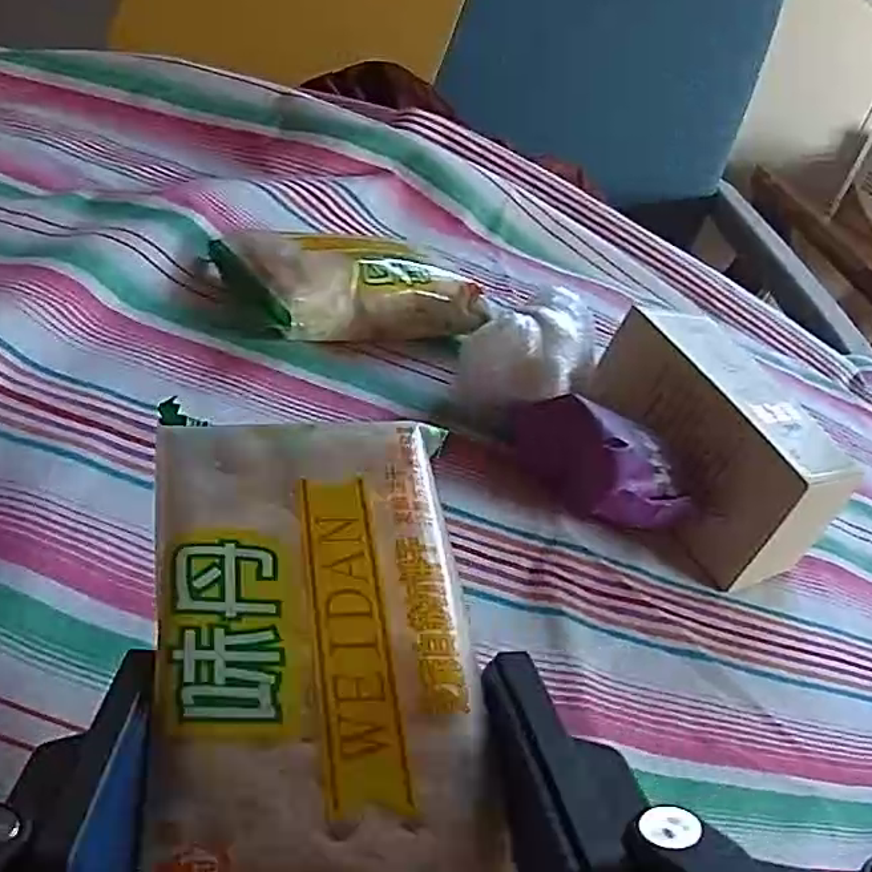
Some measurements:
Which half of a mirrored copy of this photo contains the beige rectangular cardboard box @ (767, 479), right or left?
left

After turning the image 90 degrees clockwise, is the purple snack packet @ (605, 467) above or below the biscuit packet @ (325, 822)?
below

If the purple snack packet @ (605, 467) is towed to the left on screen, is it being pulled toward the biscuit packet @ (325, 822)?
yes

